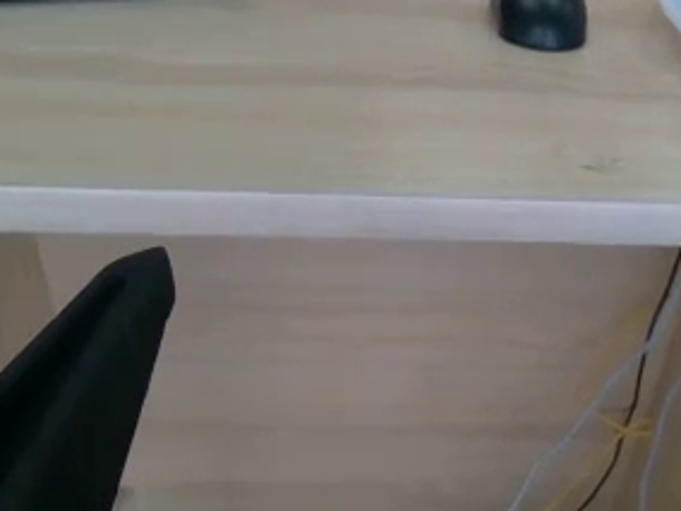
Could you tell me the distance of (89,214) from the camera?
0.298 meters

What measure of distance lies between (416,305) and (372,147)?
1.914 ft

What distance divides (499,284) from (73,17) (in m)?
0.558

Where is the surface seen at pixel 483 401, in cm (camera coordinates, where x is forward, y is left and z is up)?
(98.7, -18.6, -19.2)

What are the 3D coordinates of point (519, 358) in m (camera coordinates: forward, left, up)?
(0.940, -0.222, -0.130)

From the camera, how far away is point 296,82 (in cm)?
38.6

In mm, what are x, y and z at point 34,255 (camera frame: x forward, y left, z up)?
(824, 306, -3)

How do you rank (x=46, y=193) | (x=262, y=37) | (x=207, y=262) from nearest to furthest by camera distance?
1. (x=46, y=193)
2. (x=262, y=37)
3. (x=207, y=262)

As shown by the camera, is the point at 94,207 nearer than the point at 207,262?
Yes

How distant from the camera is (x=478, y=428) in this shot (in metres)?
1.014

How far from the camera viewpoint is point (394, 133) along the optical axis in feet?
1.124

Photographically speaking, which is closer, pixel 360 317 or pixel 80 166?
pixel 80 166

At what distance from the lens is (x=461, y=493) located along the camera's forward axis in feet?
3.601

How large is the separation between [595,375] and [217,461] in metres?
0.520

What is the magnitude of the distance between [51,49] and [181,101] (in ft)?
0.315

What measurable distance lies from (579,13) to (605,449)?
735 mm

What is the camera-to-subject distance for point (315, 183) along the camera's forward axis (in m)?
0.300

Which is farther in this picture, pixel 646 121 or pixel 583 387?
pixel 583 387

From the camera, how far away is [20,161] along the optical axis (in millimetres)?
313

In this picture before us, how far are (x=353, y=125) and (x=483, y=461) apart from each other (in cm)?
81.4

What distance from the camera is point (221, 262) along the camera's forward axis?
2.834 ft

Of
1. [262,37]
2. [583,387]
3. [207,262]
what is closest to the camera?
[262,37]

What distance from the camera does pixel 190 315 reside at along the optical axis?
0.912 m
